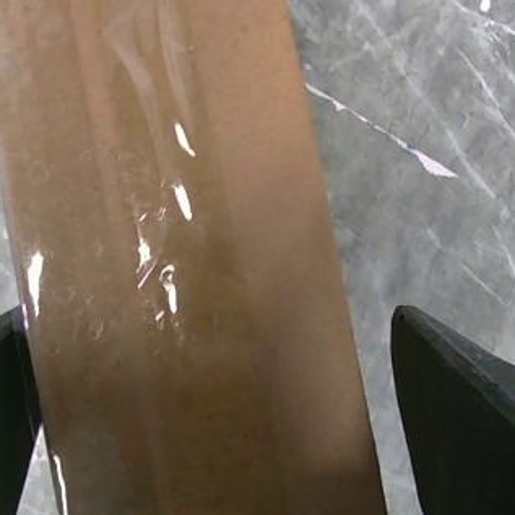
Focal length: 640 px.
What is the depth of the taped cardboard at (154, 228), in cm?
12.1
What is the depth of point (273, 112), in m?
0.12
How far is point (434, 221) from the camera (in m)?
0.31
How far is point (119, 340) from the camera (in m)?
0.12
